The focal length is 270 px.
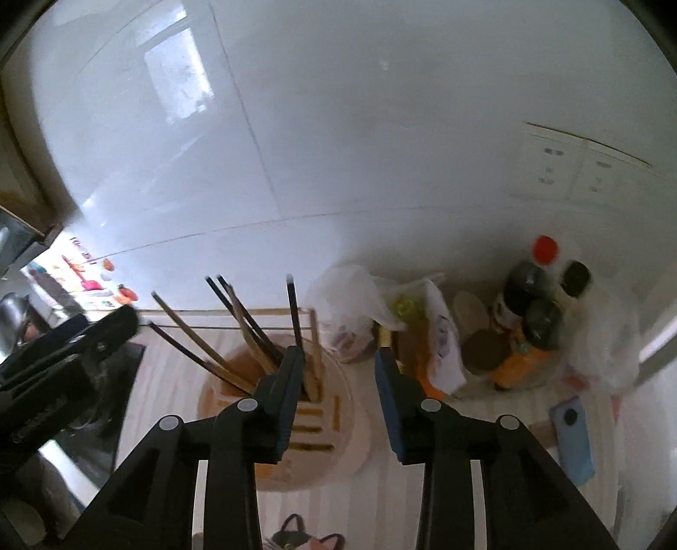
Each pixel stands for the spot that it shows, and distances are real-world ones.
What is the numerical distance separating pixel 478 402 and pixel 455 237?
243 millimetres

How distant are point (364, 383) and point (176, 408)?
36.2 cm

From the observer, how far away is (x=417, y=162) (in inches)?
9.60

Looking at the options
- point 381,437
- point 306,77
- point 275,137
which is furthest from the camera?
point 381,437

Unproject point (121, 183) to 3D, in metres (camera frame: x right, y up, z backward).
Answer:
(-0.310, 0.135, -0.270)

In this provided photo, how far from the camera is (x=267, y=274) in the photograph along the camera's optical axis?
38.6 cm

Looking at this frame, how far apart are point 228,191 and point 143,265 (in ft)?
0.892

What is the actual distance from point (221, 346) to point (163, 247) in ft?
0.674

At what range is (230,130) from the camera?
232 millimetres

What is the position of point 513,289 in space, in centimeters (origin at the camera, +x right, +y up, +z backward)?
(22.6, -1.6, -29.0)

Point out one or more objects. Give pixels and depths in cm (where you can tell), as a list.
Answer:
- blue phone [574, 446]
- round wooden utensil holder [335, 429]: 17.8 cm

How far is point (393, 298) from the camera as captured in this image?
30.6cm

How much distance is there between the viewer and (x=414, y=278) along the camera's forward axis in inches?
14.31

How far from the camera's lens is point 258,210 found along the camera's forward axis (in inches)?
11.98

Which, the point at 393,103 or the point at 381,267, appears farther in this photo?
the point at 381,267

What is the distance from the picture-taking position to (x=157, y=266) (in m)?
0.396

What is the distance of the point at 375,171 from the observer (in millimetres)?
257

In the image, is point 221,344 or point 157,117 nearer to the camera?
point 157,117
